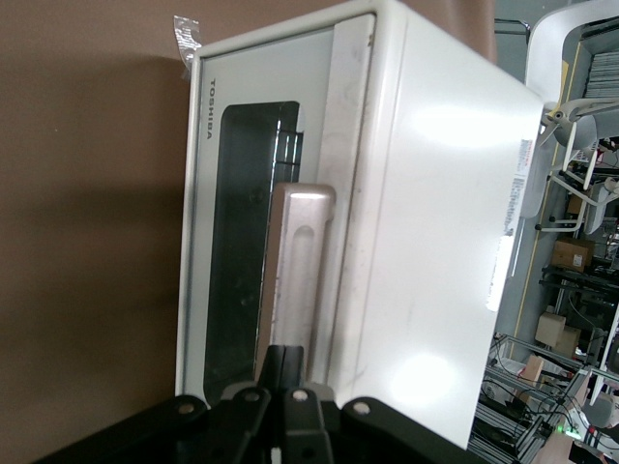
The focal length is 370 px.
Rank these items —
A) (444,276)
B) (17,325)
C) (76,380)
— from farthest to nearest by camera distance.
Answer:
(76,380)
(17,325)
(444,276)

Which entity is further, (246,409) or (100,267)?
(100,267)

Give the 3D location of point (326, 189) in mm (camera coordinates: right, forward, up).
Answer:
(6, 169, 19)

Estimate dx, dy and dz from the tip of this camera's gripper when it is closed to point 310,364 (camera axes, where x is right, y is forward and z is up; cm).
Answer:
(0.8, 2.7, -1.1)

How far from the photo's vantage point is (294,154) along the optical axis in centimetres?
19.8

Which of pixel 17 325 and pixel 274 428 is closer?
pixel 274 428

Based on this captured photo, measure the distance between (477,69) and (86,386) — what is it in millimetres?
358

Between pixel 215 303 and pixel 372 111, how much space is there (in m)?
0.183

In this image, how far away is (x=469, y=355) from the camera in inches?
11.28

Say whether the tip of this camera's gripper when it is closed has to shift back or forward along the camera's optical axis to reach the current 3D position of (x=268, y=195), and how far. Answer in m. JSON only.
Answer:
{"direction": "forward", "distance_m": 0.065}

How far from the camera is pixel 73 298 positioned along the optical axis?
0.276 metres

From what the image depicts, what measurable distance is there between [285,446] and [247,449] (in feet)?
0.048

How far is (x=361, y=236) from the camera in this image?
0.544 feet

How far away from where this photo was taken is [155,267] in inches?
12.41

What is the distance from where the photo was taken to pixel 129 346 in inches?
12.33

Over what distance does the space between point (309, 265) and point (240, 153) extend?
0.350ft

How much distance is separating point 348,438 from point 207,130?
0.761 ft

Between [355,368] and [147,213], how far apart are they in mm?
213

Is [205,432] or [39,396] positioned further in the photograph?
[39,396]

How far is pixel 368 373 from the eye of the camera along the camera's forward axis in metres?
0.192

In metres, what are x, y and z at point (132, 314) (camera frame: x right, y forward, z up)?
(-0.152, 0.310, -0.069)

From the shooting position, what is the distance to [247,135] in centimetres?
23.2

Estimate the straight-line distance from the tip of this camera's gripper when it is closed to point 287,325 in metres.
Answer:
0.018

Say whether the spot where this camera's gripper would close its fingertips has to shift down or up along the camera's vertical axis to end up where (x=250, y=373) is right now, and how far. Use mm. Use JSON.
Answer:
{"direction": "down", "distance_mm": 42}

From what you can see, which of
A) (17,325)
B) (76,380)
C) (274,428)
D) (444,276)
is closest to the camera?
(274,428)

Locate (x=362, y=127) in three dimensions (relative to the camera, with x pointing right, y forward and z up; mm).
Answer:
(21, 161, 46)

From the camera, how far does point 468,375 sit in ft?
0.966
